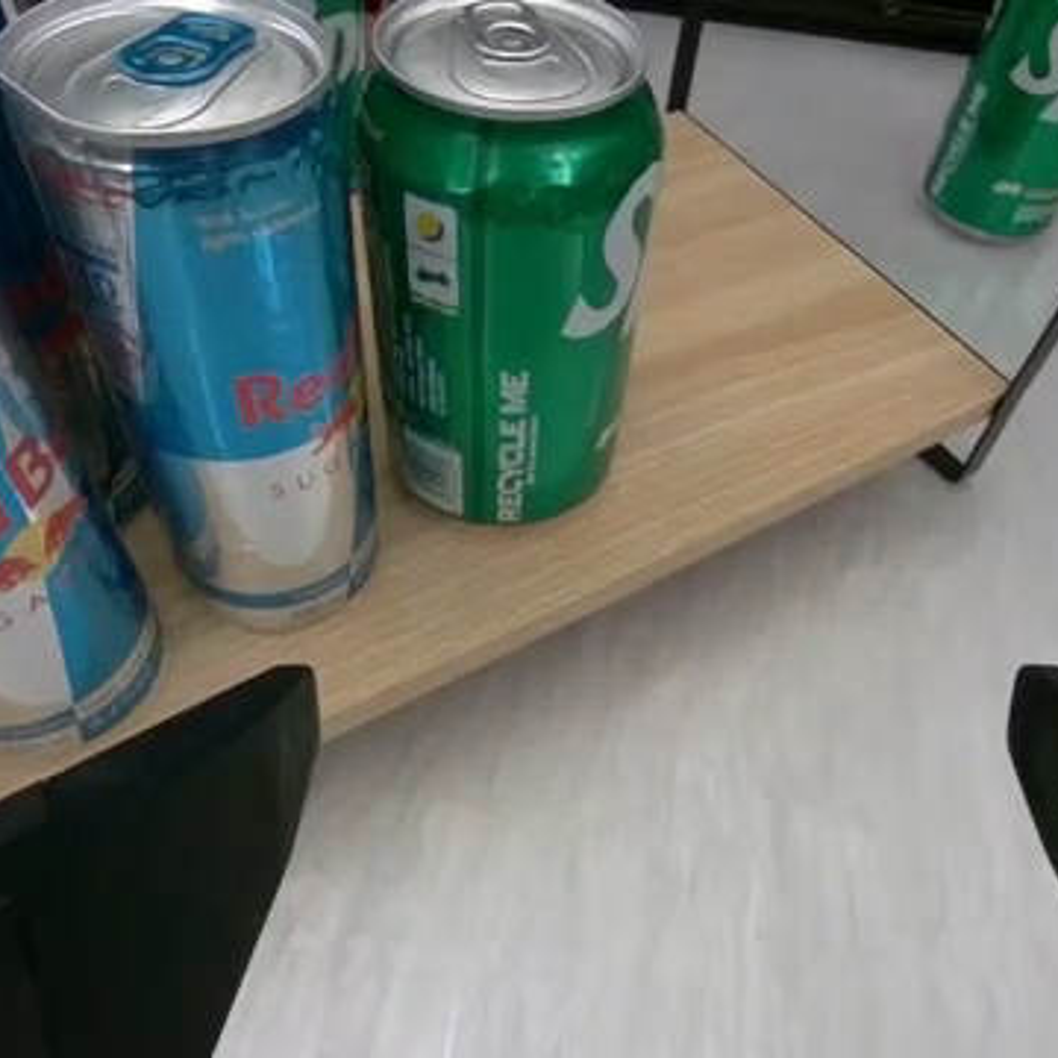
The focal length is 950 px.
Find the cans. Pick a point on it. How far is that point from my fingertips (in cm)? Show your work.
Where the fingertips would meet: pixel (655, 704), depth ≈ 11.0 cm
Cans: pixel (504, 268), depth ≈ 19.2 cm
Forward = object depth − fingertip depth = 19.2 − 11.0 = 8.2 cm
Right of the fingertips ≈ -2.3 cm
Down from the fingertips ≈ -7.3 cm
Total distance = √(forward² + right² + down²) = √(8.2² + (-2.3)² + (-7.3)²) = 11.2 cm
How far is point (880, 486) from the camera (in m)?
0.350
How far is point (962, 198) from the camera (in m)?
0.437
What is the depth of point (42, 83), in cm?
14.6
